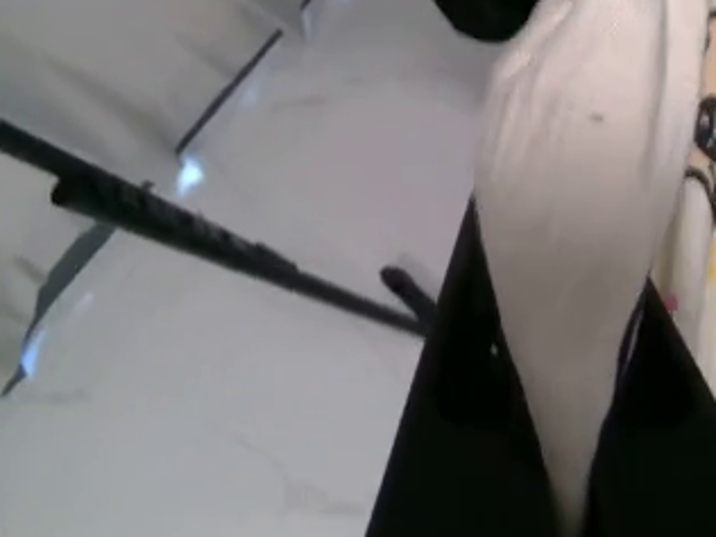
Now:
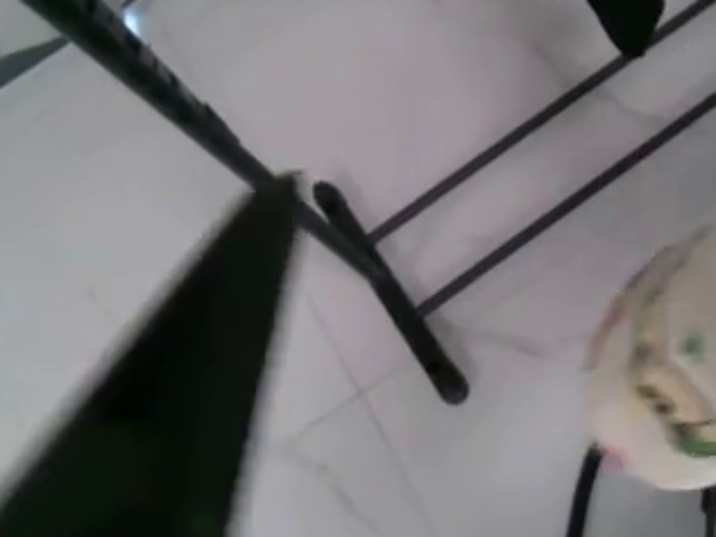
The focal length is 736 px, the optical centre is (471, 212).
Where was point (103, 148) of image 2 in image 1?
[189, 286]
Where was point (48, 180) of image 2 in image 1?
[150, 326]
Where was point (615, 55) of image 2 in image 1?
hidden
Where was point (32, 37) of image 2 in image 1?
hidden
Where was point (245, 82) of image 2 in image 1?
[296, 193]
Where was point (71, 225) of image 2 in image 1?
[179, 362]
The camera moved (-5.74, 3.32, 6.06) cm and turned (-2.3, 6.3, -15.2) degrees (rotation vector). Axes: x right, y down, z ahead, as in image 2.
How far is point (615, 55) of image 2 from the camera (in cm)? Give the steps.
Same point in image 1: hidden, so can't triangulate
Depth ≈ 118.0 cm
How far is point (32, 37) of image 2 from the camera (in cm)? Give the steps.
Same point in image 1: hidden, so can't triangulate
Depth ≈ 137.5 cm
